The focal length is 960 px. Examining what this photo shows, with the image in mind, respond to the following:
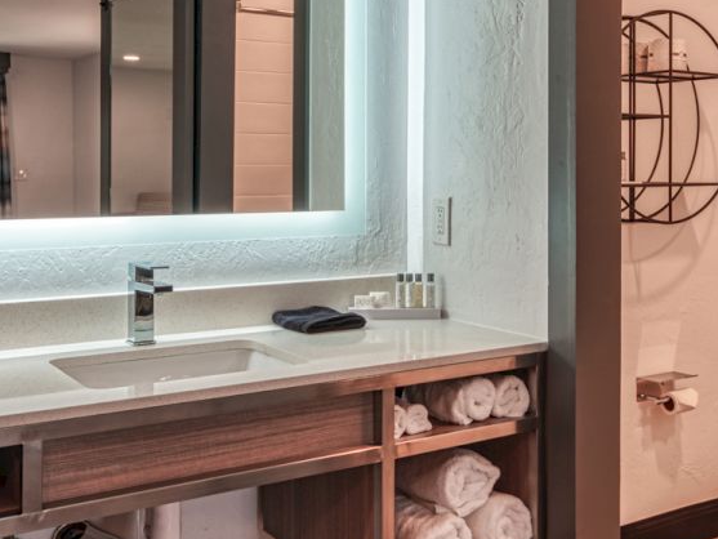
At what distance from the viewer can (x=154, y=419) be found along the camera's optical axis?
1691 millimetres

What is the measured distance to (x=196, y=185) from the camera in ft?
7.65

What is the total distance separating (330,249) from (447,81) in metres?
0.54

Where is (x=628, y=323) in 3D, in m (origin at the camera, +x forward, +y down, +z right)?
(3.05, 0.16, 0.85)

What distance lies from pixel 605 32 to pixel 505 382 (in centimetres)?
80

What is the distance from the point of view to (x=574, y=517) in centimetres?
213

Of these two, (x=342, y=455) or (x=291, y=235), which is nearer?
(x=342, y=455)

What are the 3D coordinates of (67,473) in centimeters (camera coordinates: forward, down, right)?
(164, 33, -48)

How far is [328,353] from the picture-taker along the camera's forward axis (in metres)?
2.06

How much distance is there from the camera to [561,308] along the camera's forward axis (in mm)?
2120

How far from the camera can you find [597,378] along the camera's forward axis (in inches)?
83.6

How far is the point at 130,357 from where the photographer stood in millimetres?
2091

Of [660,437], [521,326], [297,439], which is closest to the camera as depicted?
[297,439]

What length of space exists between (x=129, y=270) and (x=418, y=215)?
2.67 feet

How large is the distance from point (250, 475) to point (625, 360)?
5.30 feet

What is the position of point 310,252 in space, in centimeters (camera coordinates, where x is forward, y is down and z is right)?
(250, -5, -13)

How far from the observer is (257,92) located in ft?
7.92

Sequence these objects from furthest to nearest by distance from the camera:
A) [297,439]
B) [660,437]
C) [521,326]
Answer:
[660,437] → [521,326] → [297,439]

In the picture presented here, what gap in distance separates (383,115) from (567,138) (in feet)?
2.12

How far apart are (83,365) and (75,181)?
16.6 inches

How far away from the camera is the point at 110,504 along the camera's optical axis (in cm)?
168

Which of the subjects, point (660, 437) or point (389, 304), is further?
point (660, 437)
